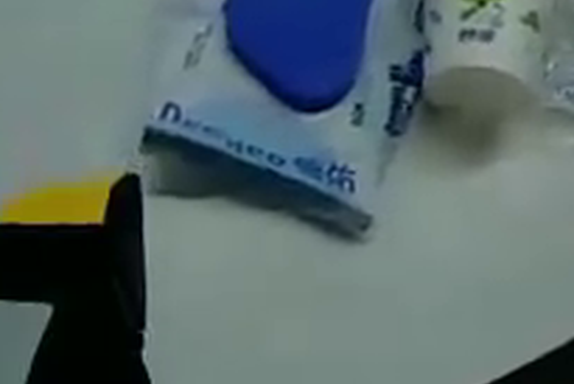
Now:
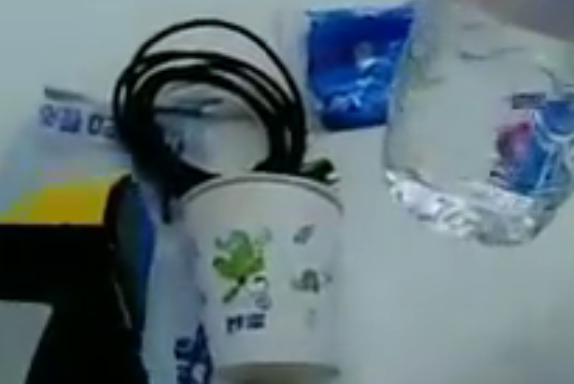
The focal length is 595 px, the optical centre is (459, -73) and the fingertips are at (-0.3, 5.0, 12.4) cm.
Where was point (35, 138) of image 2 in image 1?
out of view
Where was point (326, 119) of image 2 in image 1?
out of view
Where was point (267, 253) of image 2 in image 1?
out of view
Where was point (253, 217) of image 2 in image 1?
out of view
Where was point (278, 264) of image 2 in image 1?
out of view
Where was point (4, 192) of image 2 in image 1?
out of view
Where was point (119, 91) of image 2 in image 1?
out of view
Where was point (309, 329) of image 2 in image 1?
[526, 55]
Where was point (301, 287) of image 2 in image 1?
[525, 22]
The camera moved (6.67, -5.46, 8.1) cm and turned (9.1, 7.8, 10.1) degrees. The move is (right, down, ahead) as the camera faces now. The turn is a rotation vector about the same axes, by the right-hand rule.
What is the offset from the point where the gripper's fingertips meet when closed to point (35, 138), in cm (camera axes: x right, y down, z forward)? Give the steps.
In image 1: out of view, so can't triangulate
Depth ≈ 24.1 cm
Right of the camera ≈ -22.6 cm
Down from the camera ≈ 11.2 cm
From the fingertips = (right, down, depth) - fingertips = (-22.6, 11.2, 24.1) - (-0.3, 5.0, 12.4) = (-22.3, 6.2, 11.7) cm
Would closing now pinch that exact spot? no
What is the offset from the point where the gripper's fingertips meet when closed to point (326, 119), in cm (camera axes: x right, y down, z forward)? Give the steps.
In image 1: out of view, so can't triangulate
Depth ≈ 33.8 cm
Right of the camera ≈ -8.0 cm
Down from the camera ≈ 11.5 cm
From the fingertips = (right, down, depth) - fingertips = (-8.0, 11.5, 33.8) - (-0.3, 5.0, 12.4) = (-7.7, 6.5, 21.4) cm
Would closing now pinch that exact spot? no
